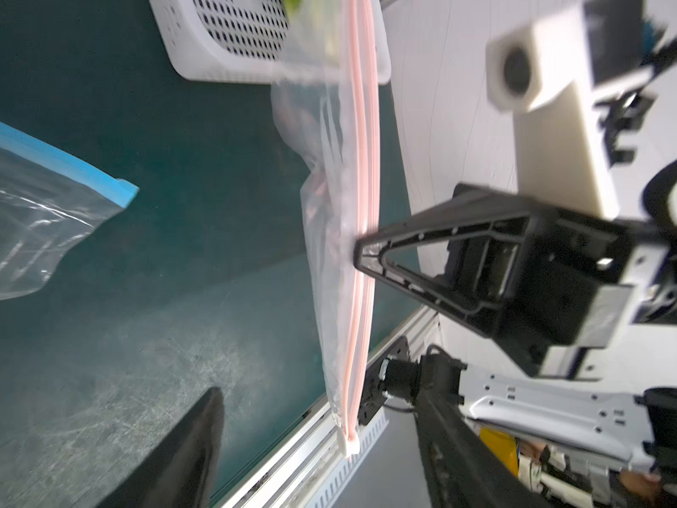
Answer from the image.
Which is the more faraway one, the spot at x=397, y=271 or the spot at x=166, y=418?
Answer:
The spot at x=166, y=418.
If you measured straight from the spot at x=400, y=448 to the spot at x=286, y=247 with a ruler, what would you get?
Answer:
Around 469 millimeters.
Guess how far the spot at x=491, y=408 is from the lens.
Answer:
Around 422 millimeters.
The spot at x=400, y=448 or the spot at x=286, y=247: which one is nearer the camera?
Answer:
The spot at x=286, y=247.
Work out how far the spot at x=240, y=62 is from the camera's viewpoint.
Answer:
Around 229 millimeters.
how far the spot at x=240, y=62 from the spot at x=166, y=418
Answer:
Around 306 millimeters.
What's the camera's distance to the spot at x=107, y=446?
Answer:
Around 226 millimeters.
